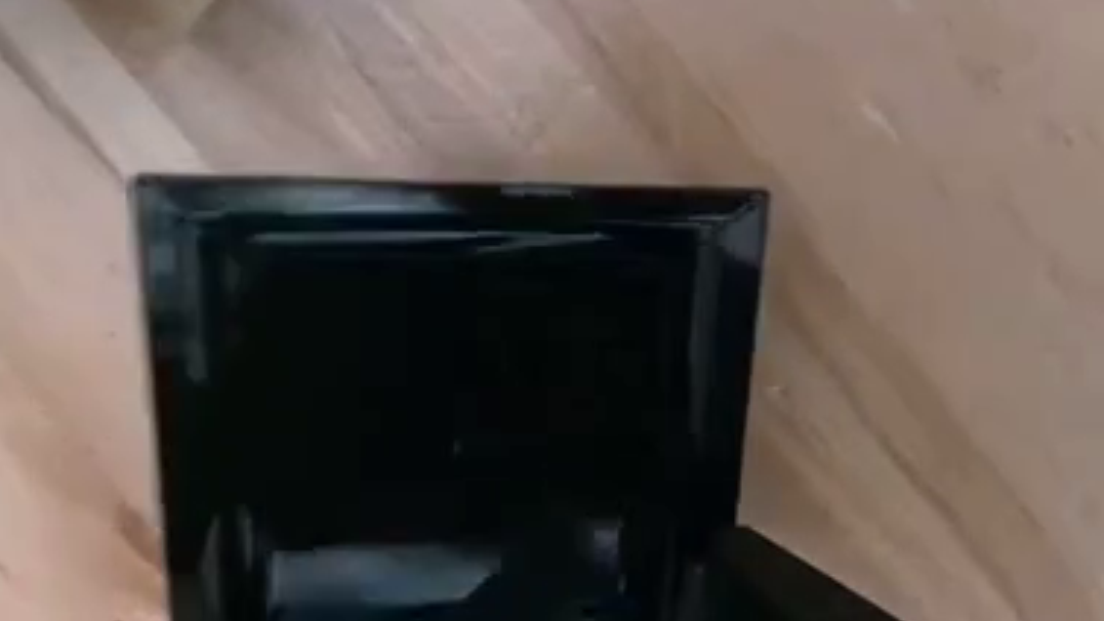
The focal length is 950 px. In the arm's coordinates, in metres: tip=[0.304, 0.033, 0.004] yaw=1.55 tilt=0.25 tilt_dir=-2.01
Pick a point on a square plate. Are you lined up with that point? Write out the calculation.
Square plate: at (455, 429)
Where the gripper would land: (670, 535)
Offset right in the picture ≈ -0.026 m
Offset up in the picture ≈ 0.012 m
Picture right, in the arm's axes = (cos(yaw), sin(yaw)) = (cos(1.55), sin(1.55)) = (0.021, 1.000)
Picture up, in the arm's axes = (-sin(yaw), cos(yaw)) = (-1.000, 0.021)
Move = offset right × picture right + offset up × picture up = -0.026 × (0.021, 1.000) + 0.012 × (-1.000, 0.021) = (-0.013, -0.026) m
Target = tip + move = (0.304, 0.033) + (-0.013, -0.026) = (0.291, 0.007) m
Length of the move = √((-0.013)² + (-0.026)²) = 0.029 m
Lined up (within 0.02 m)? 0.029 ≥ 0.02, so no
